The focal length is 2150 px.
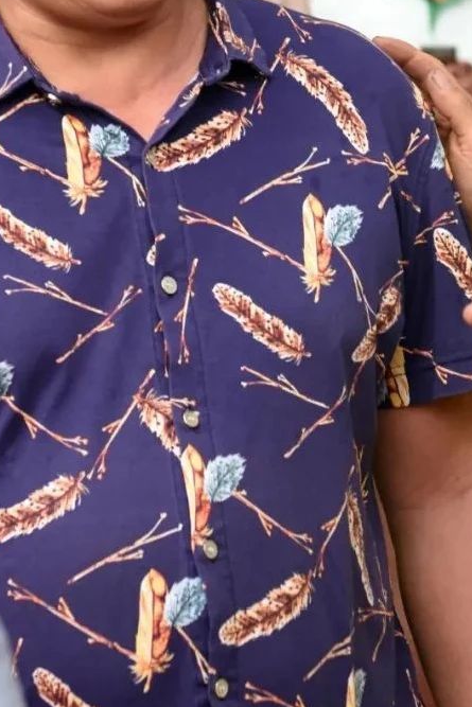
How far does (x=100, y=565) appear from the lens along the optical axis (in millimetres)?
1973

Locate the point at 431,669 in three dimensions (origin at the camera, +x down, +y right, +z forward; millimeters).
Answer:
(344, 213, 2378)

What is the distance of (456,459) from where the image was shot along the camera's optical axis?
2.37 meters

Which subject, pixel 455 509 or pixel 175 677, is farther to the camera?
pixel 455 509

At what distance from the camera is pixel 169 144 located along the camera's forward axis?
2.10 metres

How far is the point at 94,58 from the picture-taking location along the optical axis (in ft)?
7.07

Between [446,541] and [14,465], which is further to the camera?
[446,541]

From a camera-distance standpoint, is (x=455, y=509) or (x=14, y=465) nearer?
(x=14, y=465)

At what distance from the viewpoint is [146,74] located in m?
2.15

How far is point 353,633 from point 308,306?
32 cm

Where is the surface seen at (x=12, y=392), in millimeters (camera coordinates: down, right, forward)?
(36, -206, 1980)

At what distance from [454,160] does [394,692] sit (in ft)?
2.14

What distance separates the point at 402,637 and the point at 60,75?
0.67m

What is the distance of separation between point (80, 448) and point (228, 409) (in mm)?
146

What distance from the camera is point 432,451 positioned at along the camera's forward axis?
2.36 meters

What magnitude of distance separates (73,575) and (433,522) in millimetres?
539

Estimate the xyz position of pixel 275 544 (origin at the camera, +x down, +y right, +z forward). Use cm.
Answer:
(18, 4, 202)

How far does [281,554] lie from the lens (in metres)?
2.03

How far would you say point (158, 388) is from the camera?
201cm

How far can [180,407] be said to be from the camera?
201 centimetres

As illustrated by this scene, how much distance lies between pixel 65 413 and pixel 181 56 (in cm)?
41
